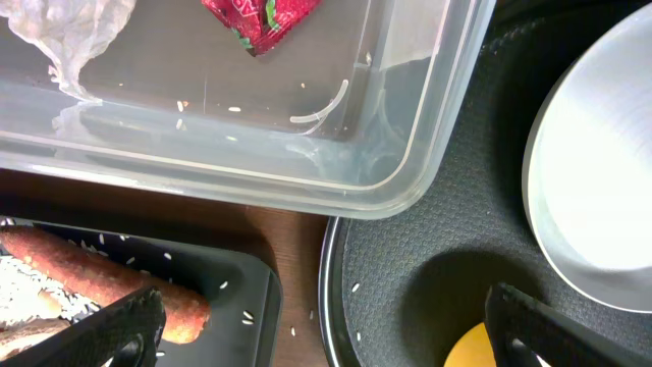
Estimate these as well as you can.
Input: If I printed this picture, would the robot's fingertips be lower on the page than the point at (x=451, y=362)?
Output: no
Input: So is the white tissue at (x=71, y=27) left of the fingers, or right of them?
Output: left
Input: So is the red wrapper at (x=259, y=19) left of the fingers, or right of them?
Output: left
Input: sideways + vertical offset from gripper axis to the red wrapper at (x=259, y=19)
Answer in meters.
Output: left: 0.033 meters; up: 0.073 meters
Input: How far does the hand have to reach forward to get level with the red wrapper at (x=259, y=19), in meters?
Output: approximately 0.113 meters
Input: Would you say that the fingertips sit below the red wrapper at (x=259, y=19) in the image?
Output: yes
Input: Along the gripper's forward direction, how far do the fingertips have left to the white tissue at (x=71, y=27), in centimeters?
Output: approximately 10.4 centimeters
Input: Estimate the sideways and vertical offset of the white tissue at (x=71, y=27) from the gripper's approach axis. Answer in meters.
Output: left: 0.123 meters; up: 0.071 meters
